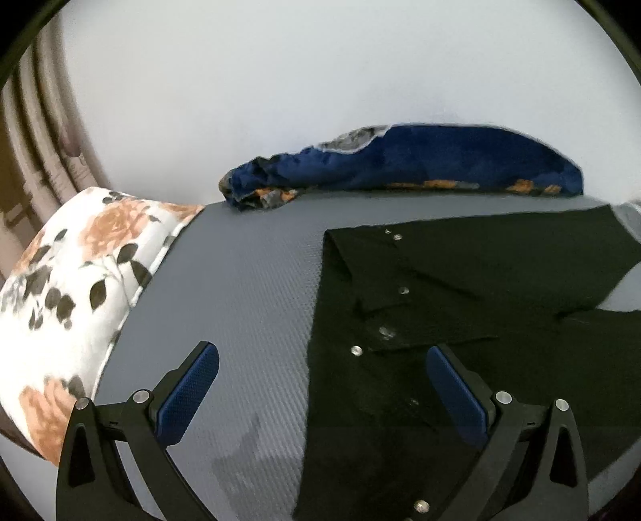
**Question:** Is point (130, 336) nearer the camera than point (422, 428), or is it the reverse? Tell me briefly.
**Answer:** In the comparison between point (130, 336) and point (422, 428), the closer to the camera is point (422, 428).

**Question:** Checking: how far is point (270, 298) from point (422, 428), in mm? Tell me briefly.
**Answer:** The distance from point (270, 298) to point (422, 428) is 228 millimeters.

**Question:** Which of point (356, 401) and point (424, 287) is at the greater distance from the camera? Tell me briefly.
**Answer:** Of point (356, 401) and point (424, 287), the one with the larger depth is point (424, 287).

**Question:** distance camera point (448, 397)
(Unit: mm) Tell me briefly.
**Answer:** The estimated depth of point (448, 397) from the camera is 83 millimeters.

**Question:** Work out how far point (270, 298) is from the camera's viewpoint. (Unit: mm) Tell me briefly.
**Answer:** In camera coordinates, point (270, 298) has a depth of 306 millimeters.

